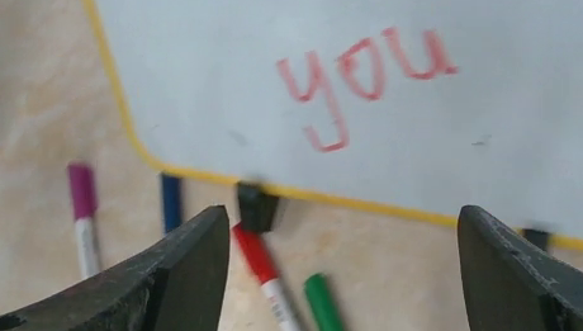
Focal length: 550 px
pixel [247, 325] depth: 13 in
pixel [577, 143]-pixel [407, 250] closer to camera: pixel [577, 143]
nearer to lens (pixel [254, 67] / pixel [224, 183]): pixel [254, 67]
pixel [193, 126] camera depth: 12 in
est. distance pixel [193, 126] to pixel [247, 325]: 5 in
